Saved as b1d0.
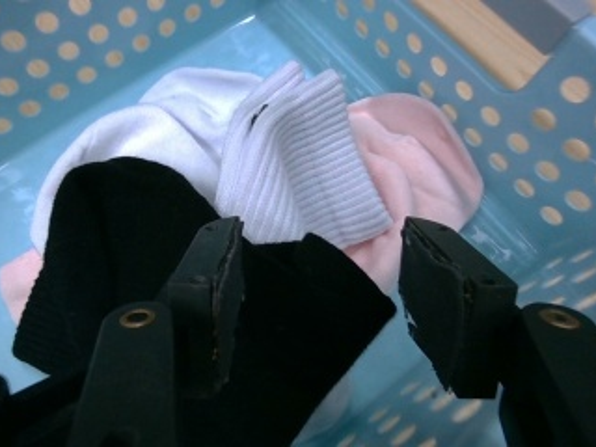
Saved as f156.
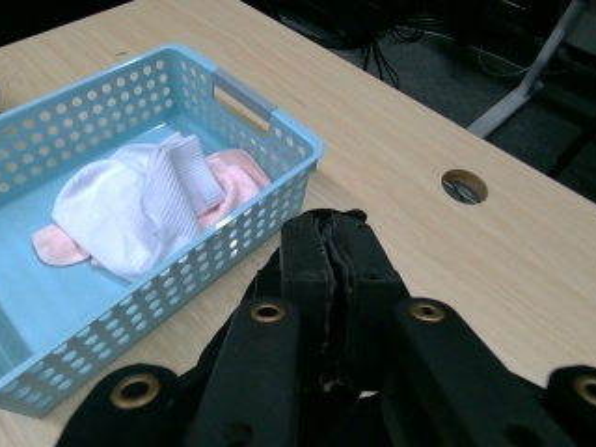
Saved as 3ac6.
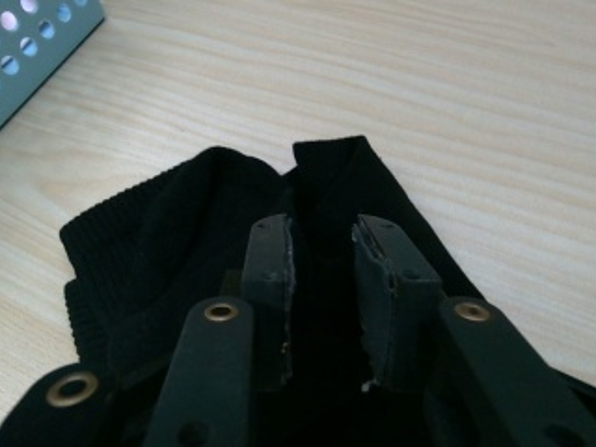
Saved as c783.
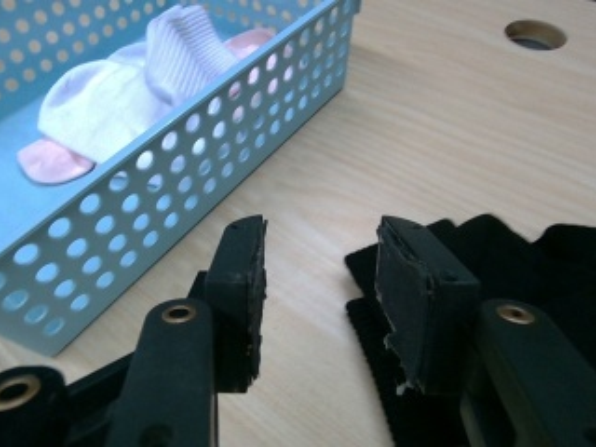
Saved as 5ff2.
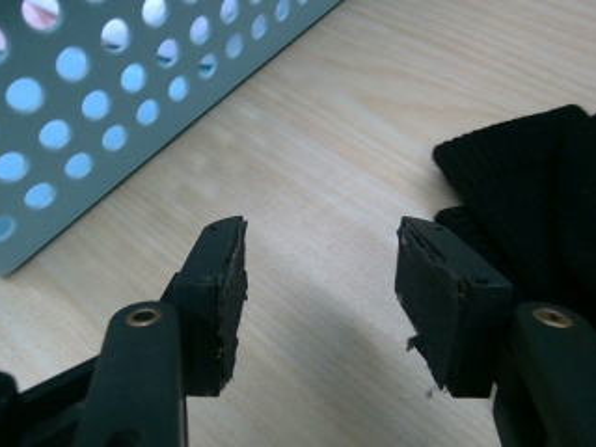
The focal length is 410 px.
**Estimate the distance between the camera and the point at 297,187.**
Approximately 0.153 m

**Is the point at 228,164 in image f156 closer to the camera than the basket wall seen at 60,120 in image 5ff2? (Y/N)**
N

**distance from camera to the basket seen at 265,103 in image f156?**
Approximately 0.356 m

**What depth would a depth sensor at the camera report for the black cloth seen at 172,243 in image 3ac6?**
Approximately 0.167 m

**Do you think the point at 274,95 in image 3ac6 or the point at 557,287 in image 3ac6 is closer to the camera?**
The point at 557,287 in image 3ac6

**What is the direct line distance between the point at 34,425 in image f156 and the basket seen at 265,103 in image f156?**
Approximately 0.299 m

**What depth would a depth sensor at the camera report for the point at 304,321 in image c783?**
Approximately 0.206 m

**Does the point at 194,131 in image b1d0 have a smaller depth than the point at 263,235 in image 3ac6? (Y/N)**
N

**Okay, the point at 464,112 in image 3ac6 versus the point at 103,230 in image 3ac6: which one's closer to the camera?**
The point at 103,230 in image 3ac6

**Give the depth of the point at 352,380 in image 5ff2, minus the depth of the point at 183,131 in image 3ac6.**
-0.091 m

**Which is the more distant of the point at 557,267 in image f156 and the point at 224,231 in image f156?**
The point at 557,267 in image f156

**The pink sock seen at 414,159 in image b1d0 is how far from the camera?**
Approximately 0.178 m

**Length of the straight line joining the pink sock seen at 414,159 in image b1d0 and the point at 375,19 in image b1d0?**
Approximately 0.066 m

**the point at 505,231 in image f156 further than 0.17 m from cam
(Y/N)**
Y

